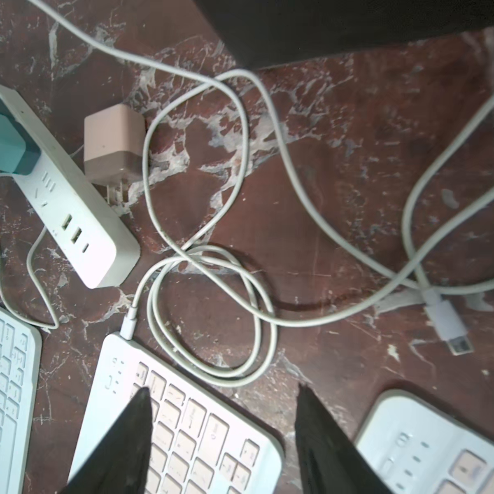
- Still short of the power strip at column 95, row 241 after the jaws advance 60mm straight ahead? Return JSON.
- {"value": true}
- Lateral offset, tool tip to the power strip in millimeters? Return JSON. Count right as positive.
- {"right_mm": -91}
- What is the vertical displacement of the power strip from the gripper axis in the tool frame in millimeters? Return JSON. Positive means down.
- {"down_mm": -1}
